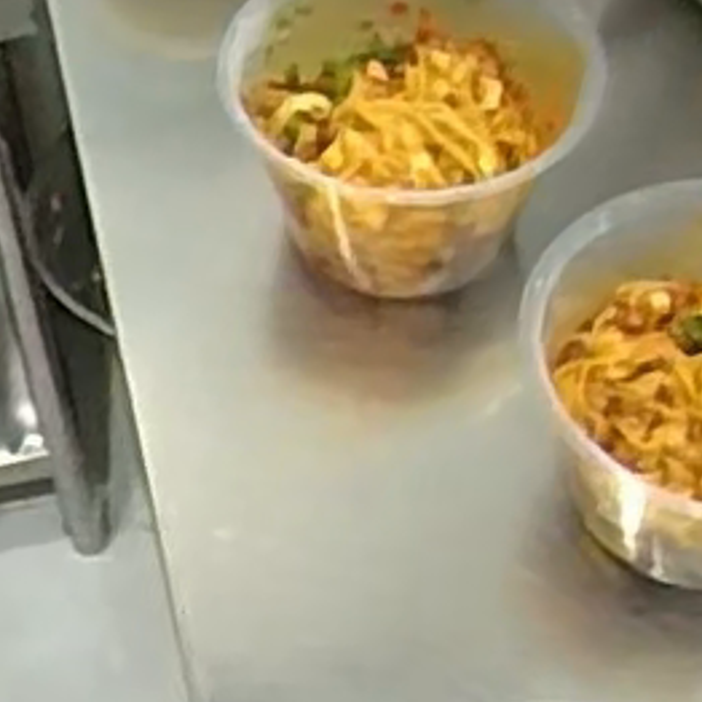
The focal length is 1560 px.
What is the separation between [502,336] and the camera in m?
0.645

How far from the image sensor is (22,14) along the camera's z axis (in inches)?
38.00

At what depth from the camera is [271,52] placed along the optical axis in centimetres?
65.5

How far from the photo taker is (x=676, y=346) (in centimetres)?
57.3

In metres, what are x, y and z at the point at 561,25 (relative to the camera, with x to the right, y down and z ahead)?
(0.085, -0.132, 0.668)

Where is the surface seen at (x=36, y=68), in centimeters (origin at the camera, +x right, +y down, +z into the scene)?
(-20.4, -18.2, 101.2)

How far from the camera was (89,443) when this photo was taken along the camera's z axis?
150.2 cm

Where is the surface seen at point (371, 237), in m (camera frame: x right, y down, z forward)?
(0.007, -0.044, 0.618)

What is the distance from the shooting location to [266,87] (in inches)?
25.63

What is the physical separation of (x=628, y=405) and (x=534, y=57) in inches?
7.21

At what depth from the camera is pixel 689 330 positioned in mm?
577

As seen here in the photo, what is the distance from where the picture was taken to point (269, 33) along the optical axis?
651 millimetres

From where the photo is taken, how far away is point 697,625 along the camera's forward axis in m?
0.597
